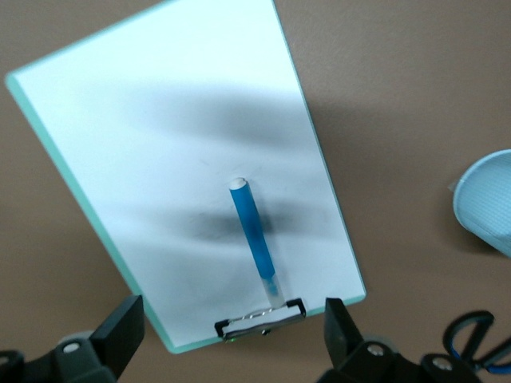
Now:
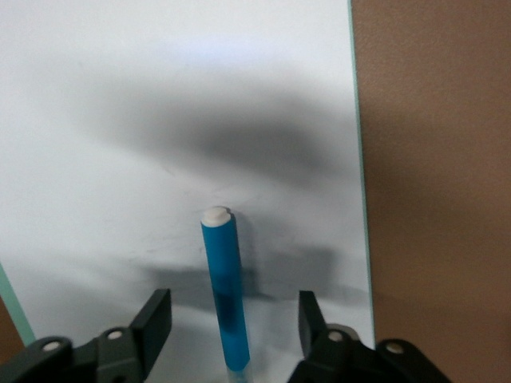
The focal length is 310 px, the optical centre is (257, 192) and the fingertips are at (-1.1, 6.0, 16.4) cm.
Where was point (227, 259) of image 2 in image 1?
[249, 208]
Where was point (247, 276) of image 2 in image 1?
[263, 218]
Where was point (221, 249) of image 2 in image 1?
[244, 202]
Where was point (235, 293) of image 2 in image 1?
[257, 228]
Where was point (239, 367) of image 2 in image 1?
[268, 276]
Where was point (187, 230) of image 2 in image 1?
[221, 197]
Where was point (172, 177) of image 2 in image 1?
[206, 165]
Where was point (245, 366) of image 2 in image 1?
[272, 276]
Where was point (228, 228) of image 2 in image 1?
[246, 189]
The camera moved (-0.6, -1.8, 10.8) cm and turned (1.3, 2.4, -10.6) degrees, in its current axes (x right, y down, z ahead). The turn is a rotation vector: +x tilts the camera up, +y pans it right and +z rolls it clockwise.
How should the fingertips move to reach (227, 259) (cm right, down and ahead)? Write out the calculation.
Match in image 1: (249, 208)
Lens distortion: small
With the camera's turn undone = (249, 208) rotated by (-1.3, -2.4, 10.6) degrees = (233, 212)
Disparity in y = 212 - 259 = -47 px
Pixels from centre = 212 - 192 = 20 px
Depth = (focal length * move down - pixels from centre * move ahead) / disparity = (310 * (-1.8) - 20 * 10.8) / (-47) = (-558 - 216) / (-47) = -774 / (-47) = 16.5 cm
Right of the camera = (x - centre x) * depth / focal length = (227 - 257) * 16.5 / 310 = -1.6 cm
Down from the camera = (y - centre y) * depth / focal length = (259 - 192) * 16.5 / 310 = 3.6 cm
Offset = (right, down, depth) - fingertips = (-1.6, 3.6, 16.5) - (-1.1, 6.0, 16.4) = (-0.5, -2.4, 0.1) cm
Would the fingertips close on that exact spot? no
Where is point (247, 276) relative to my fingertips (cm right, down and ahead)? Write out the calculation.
Match in image 1: (263, 218)
Lens distortion: small
With the camera's turn undone = (263, 218) rotated by (-1.3, -2.4, 10.6) degrees = (245, 225)
Disparity in y = 225 - 276 = -51 px
Pixels from centre = 225 - 192 = 33 px
Depth = (focal length * move down - pixels from centre * move ahead) / disparity = (310 * (-1.8) - 33 * 10.8) / (-51) = (-558 - 356.4) / (-51) = -914.4 / (-51) = 17.9 cm
Right of the camera = (x - centre x) * depth / focal length = (247 - 257) * 17.9 / 310 = -0.6 cm
Down from the camera = (y - centre y) * depth / focal length = (276 - 192) * 17.9 / 310 = 4.9 cm
Offset = (right, down, depth) - fingertips = (-0.6, 4.9, 17.9) - (-1.1, 6.0, 16.4) = (0.5, -1.1, 1.5) cm
Would the fingertips close on that exact spot? no
